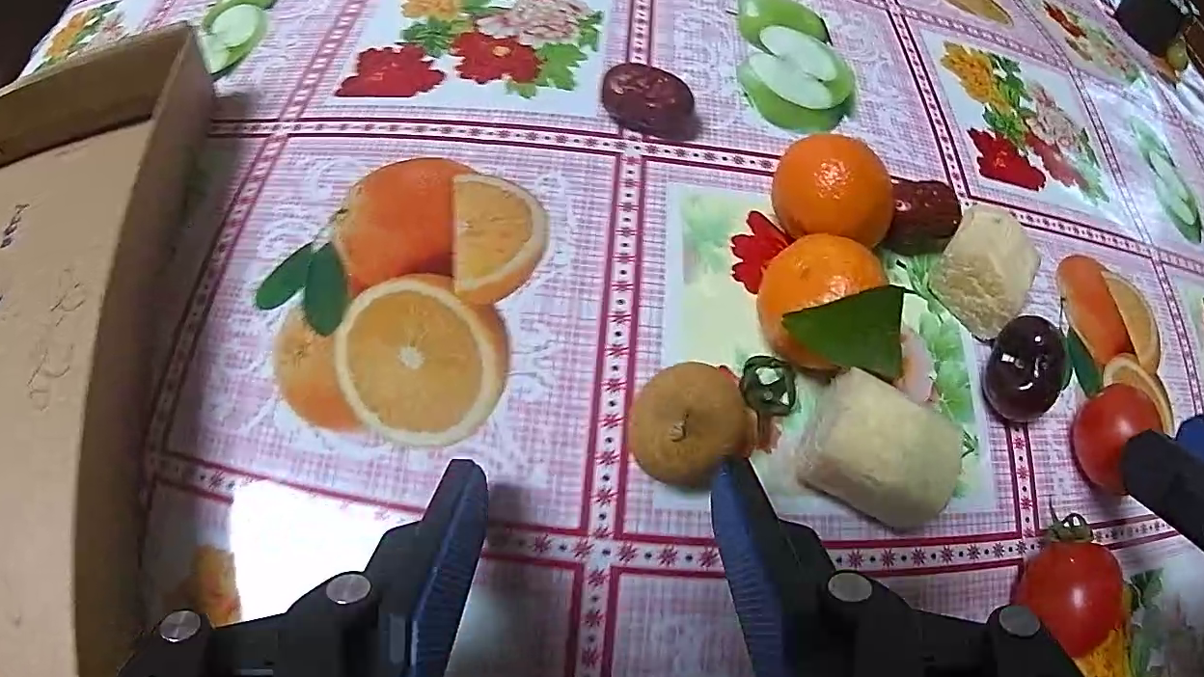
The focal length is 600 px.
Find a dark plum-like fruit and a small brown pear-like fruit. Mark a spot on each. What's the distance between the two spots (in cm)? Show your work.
Dark plum-like fruit: at (1025, 366), depth ≈ 13.4 cm
Small brown pear-like fruit: at (690, 422), depth ≈ 12.5 cm
Offset across the image ≈ 9.9 cm
Depth offset = 13.4 - 12.5 = 0.9 cm
Distance = √(offset across the image² + depth offset²) = √(9.9² + 0.9²) = 9.9 cm
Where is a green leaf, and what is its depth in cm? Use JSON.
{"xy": [854, 329], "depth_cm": 12.5}
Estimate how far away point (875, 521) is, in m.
0.134
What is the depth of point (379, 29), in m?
0.211
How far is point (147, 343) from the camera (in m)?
0.133
